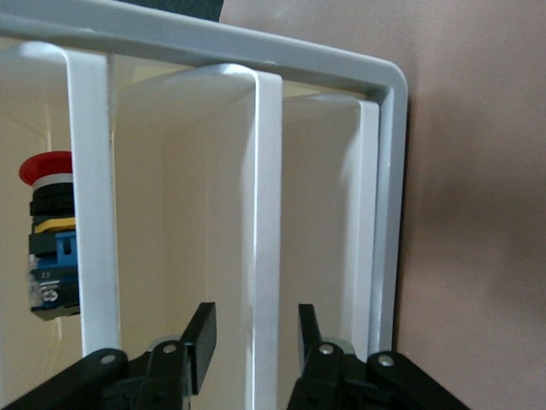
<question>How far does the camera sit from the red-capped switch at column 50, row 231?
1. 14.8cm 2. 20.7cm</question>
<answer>1.</answer>
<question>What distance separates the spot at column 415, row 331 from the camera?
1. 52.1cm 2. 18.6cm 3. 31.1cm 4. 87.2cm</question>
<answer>2.</answer>
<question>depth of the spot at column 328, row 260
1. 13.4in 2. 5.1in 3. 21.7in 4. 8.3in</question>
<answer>4.</answer>
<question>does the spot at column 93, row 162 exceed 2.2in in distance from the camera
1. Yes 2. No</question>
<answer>1.</answer>
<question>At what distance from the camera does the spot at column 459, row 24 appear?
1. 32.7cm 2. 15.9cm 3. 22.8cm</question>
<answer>2.</answer>
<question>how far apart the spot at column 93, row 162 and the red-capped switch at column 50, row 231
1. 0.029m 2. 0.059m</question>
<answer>2.</answer>
